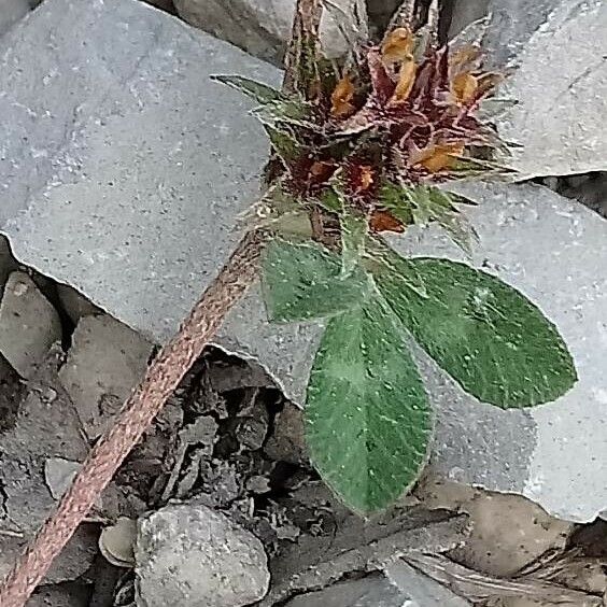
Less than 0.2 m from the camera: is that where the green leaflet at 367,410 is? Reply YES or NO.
YES
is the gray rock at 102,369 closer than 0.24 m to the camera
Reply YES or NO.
YES
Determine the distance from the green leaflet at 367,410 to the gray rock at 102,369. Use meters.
0.025
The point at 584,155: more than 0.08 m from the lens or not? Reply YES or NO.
YES
